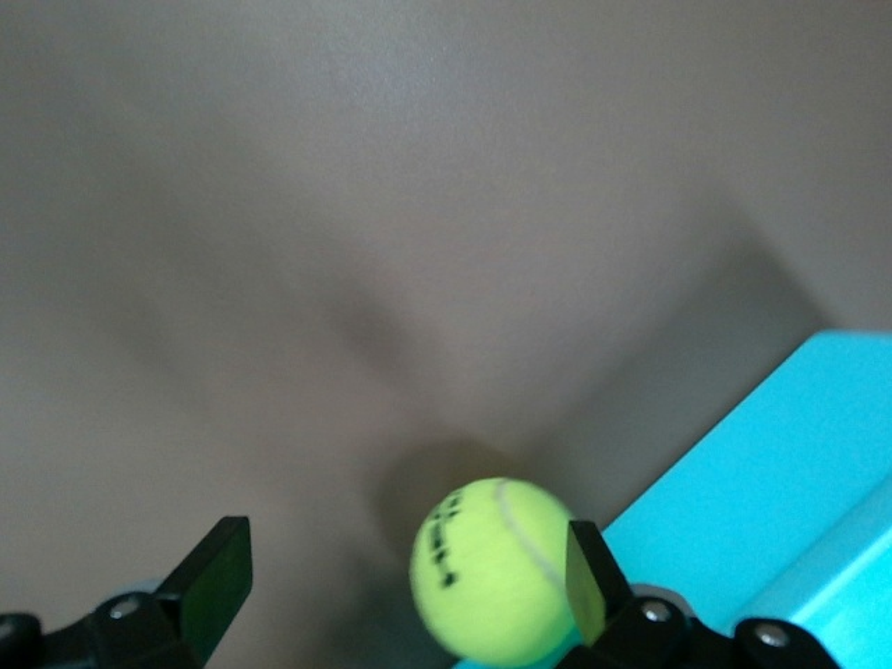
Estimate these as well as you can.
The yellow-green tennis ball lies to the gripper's right.
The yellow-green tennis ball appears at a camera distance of 16.7 centimetres.
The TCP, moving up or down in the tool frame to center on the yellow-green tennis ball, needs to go 0.5 centimetres down.
